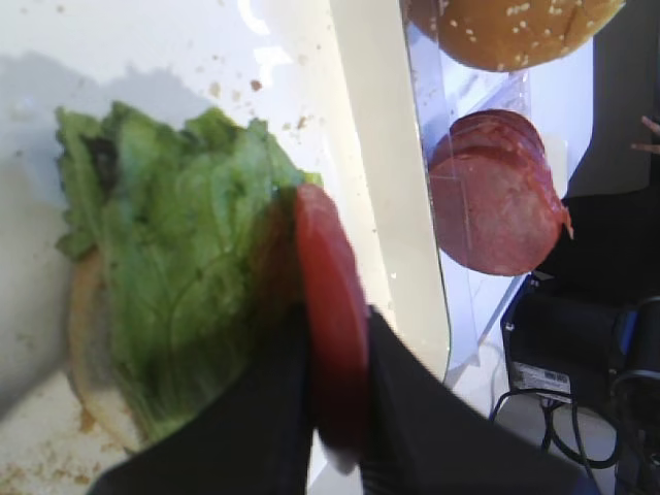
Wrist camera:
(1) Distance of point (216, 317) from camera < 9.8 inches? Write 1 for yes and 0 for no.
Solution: 1
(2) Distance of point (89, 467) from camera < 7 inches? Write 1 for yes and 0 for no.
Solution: 1
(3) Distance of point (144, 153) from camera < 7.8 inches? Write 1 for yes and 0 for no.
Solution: 1
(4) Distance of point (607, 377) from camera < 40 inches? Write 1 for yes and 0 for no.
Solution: 1
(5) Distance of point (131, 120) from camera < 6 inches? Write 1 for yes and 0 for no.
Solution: 1
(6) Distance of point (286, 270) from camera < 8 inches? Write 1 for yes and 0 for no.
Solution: 1
